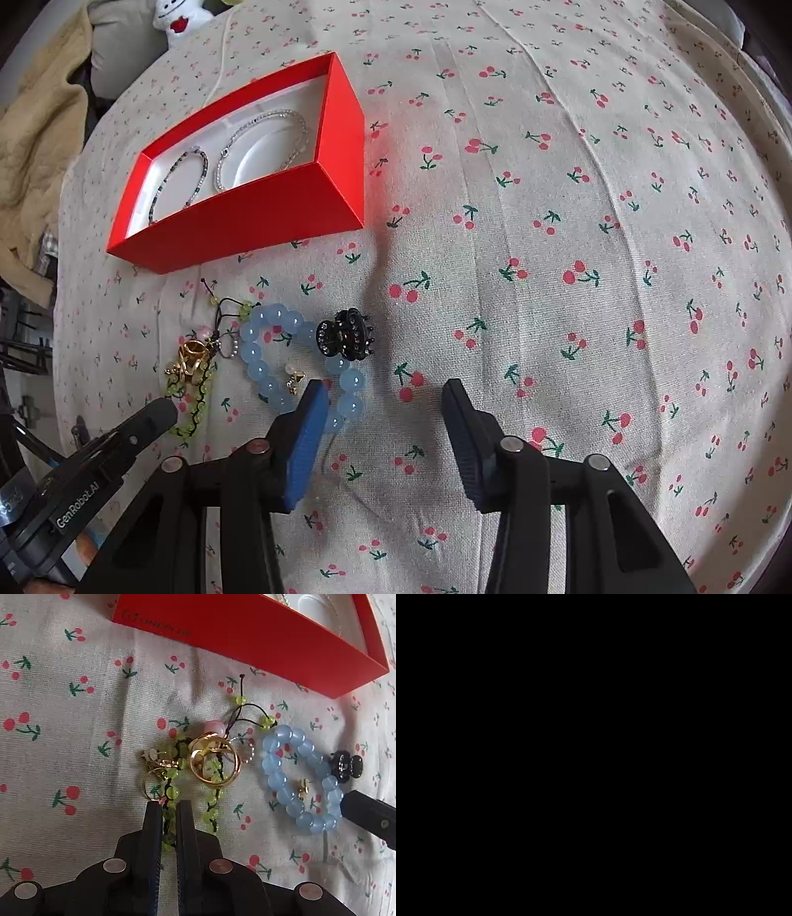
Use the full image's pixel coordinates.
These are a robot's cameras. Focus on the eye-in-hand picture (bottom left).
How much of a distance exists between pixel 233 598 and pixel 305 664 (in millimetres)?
71

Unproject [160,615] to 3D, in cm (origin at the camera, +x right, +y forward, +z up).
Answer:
(-1.9, 13.6, 7.3)

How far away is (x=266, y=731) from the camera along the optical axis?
17.1cm

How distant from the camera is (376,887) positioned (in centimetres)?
17.7

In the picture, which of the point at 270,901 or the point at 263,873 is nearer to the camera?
the point at 270,901

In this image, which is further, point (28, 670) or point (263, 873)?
point (263, 873)

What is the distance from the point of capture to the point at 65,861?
0.359 feet

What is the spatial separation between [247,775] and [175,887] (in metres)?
0.073

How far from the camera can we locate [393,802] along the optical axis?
0.218 meters

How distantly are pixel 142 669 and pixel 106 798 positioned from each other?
0.068m

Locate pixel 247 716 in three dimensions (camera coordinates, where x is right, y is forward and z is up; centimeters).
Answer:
(3.0, 16.7, 2.3)

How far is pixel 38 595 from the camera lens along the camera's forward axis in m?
0.118

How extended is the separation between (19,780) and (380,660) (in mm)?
234

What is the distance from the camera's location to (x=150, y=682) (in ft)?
0.470

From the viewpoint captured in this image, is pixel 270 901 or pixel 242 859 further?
pixel 242 859

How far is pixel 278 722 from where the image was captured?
0.175m

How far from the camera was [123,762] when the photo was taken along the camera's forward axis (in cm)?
13.1
